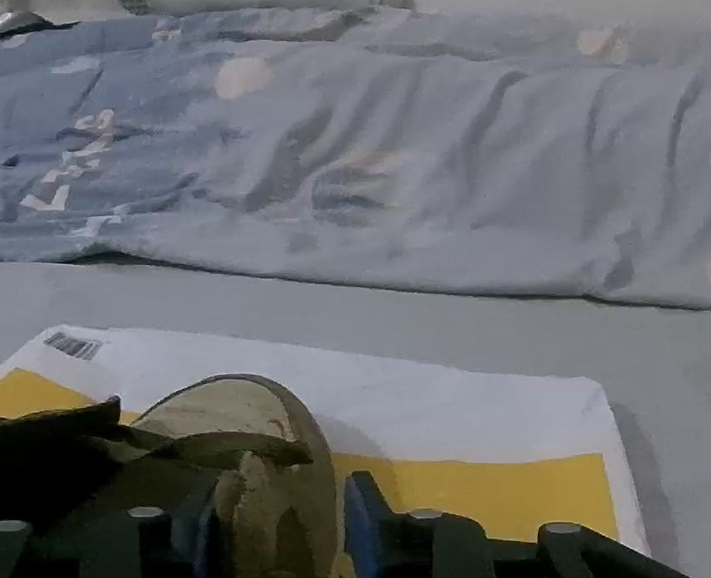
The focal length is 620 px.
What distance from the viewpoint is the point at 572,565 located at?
0.076 m

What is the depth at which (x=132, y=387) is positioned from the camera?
1.069 ft

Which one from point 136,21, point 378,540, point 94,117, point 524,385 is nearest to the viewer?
point 378,540

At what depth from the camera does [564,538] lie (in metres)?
0.085

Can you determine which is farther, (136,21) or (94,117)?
(136,21)

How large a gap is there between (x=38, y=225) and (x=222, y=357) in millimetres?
392

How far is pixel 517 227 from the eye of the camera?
669 mm

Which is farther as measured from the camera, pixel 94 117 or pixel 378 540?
pixel 94 117

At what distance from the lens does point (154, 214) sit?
63.7 cm

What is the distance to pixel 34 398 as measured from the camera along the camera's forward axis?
29.5 centimetres

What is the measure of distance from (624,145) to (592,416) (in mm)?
509

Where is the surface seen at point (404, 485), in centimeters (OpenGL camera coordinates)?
(2.4, -8.9, -28.0)

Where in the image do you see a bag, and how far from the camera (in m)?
(497,407), 0.327 m

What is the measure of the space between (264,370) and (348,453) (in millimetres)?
78

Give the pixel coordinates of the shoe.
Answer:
[287,483]

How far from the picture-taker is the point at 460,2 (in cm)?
113.7

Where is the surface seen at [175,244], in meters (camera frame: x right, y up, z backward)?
(-0.166, 0.043, -0.568)

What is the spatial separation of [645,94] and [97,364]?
74.5 cm

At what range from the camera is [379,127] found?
754mm
